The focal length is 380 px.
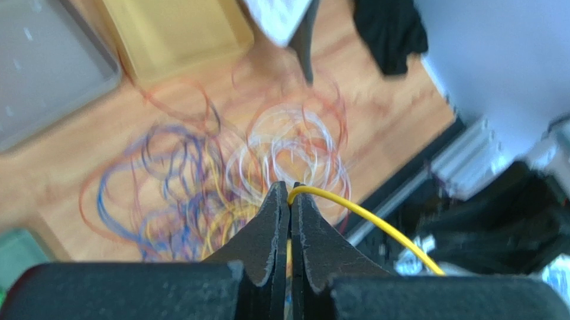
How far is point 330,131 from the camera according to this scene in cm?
67.2

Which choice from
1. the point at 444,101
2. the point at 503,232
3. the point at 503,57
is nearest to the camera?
the point at 503,232

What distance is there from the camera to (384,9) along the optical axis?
0.732 m

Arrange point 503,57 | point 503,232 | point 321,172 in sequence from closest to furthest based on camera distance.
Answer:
point 503,232
point 321,172
point 503,57

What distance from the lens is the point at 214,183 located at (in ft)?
1.887

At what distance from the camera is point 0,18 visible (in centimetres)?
49.7

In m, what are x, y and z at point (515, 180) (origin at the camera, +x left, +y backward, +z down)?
(-0.214, -0.352, 0.019)

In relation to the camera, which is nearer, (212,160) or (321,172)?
(212,160)

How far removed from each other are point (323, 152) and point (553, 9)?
437 millimetres

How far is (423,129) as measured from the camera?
0.758 metres

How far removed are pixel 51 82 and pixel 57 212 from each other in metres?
0.172

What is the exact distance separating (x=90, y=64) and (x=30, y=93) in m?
0.084

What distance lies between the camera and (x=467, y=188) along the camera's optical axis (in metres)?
0.782

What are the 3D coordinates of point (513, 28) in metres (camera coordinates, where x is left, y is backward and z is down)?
(-0.406, -0.659, -0.234)

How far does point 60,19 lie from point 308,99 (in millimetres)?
390

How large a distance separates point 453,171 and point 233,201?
18.15 inches

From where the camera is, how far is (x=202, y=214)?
1.842 feet

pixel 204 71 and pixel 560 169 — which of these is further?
pixel 204 71

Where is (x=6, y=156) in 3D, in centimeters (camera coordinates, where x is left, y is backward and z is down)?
(34.3, -47.4, -0.5)

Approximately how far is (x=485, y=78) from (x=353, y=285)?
2.759ft

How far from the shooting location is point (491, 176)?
0.812m

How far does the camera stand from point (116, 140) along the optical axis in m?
0.534

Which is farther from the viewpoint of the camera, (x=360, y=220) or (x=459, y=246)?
(x=360, y=220)
